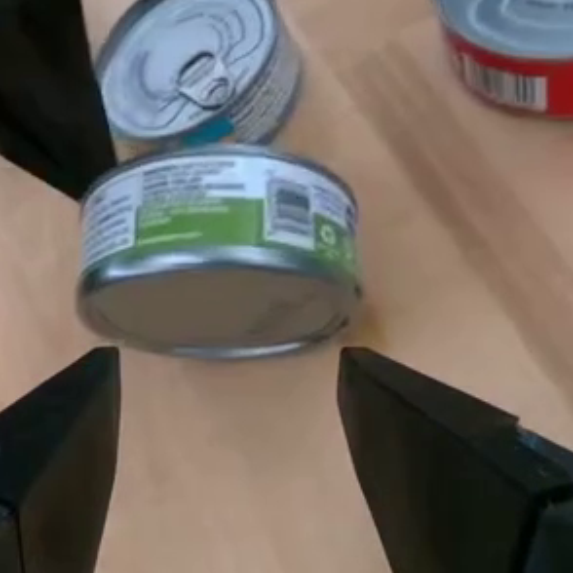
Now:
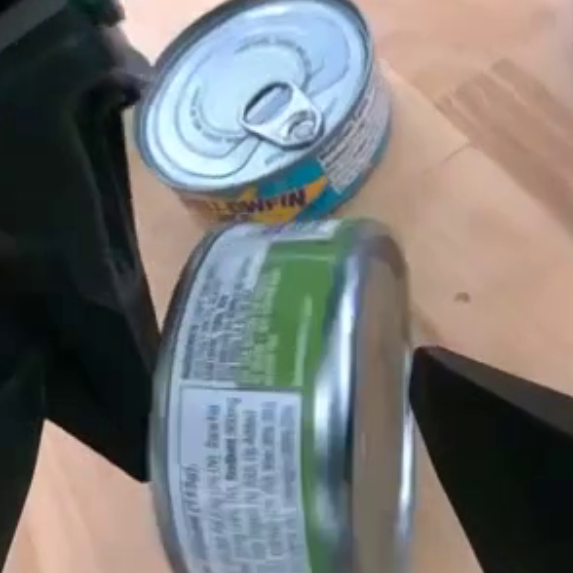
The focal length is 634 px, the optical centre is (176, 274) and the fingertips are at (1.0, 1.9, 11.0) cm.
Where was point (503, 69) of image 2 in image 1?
[390, 49]
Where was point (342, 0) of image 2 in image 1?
out of view
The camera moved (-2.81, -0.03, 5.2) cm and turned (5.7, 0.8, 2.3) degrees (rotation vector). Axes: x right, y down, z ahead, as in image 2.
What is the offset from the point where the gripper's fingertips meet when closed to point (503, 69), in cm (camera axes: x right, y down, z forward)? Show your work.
Match in image 1: (390, 49)
Lens distortion: small
Without the rotation = (390, 49) rotated by (-5.7, -0.8, -2.3) degrees = (366, 111)
Parallax in x = 366 - 503 = -137 px
Pixels from centre = 366 - 176 = 190 px
Depth = (focal length · move right - pixels from centre · move ahead) / parallax = (634 · (-2.81) - 190 · 5.2) / (-137) = (-1781.54 - 988) / (-137) = -2769.54 / (-137) = 20.2 cm
Right of the camera ≈ 10.6 cm
Down from the camera ≈ -6.6 cm
From the fingertips = (right, down, depth) - fingertips = (10.6, -6.6, 20.2) - (1.0, 1.9, 11.0) = (9.6, -8.5, 9.2) cm
Between the fingers? no
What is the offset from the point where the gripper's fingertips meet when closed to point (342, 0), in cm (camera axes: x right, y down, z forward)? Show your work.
Match in image 1: out of view, so can't triangulate
Depth ≈ 20.5 cm
Right of the camera = (x - centre x) · depth / focal length = (342 - 176) · 20.5 / 634 = 5.4 cm
Down from the camera = (y - centre y) · depth / focal length = (0 - 274) · 20.5 / 634 = -8.9 cm
From the fingertips = (right, down, depth) - fingertips = (5.4, -8.9, 20.5) - (1.0, 1.9, 11.0) = (4.4, -10.8, 9.5) cm
Between the fingers? no
